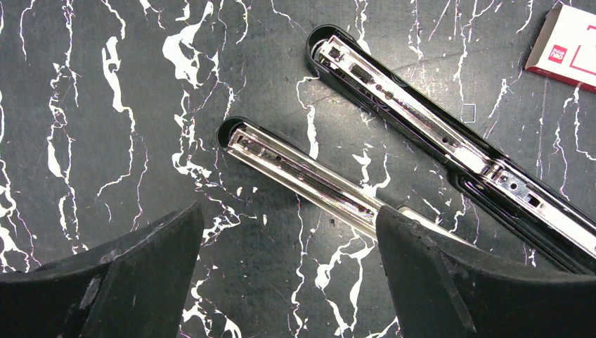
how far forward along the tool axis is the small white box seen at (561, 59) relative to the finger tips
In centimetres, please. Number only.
9.7
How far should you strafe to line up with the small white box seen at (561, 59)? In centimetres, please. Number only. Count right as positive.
17.5
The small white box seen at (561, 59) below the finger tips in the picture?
no
